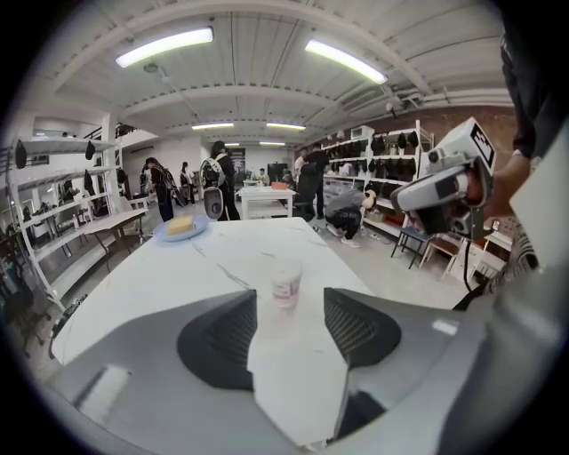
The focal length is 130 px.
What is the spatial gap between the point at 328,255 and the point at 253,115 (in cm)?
486.9

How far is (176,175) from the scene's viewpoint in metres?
4.263

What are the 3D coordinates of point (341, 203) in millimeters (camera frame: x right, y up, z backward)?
(812, 341, -1851)

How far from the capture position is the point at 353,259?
160.0cm

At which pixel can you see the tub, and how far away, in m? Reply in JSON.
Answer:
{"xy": [287, 285], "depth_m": 0.195}

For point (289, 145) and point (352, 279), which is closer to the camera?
point (352, 279)

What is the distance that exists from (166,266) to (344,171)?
135.33 inches

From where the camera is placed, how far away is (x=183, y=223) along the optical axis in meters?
0.457

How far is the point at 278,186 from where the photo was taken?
67.35 inches

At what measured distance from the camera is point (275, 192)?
143.9 centimetres

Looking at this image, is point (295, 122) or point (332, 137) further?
point (295, 122)

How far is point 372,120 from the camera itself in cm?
239.5

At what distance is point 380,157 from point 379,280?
6.886 feet

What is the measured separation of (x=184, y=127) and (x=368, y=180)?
5779 mm

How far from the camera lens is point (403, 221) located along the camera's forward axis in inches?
83.05

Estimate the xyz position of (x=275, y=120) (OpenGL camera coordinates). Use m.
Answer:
(-0.372, 3.648, -3.882)

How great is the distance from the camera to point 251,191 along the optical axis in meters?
1.484

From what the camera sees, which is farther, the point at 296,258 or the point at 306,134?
the point at 306,134
